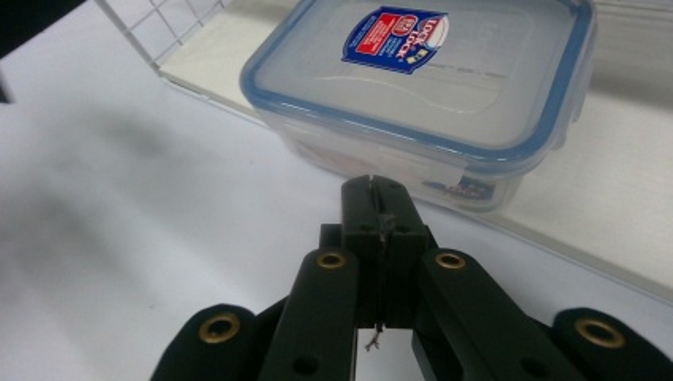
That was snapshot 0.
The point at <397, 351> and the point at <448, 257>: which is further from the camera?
point at <397, 351>

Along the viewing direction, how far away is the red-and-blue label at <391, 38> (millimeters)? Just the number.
139

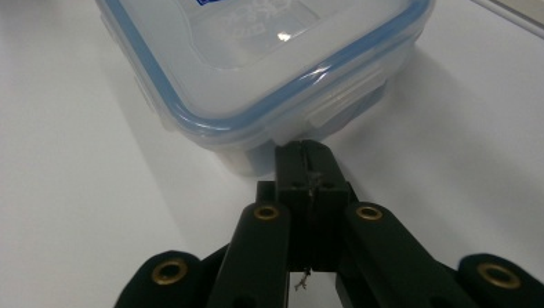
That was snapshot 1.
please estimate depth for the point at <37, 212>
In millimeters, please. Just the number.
133

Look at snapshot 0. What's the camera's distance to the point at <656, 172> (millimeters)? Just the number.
140

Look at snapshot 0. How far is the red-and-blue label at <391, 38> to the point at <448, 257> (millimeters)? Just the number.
100

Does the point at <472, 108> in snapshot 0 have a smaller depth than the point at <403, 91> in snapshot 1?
Yes.

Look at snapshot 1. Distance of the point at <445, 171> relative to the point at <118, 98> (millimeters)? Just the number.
157

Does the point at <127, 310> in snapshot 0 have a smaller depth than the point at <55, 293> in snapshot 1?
No.

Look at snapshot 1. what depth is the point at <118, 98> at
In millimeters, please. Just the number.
156

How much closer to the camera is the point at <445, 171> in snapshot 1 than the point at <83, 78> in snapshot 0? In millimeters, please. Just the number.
191

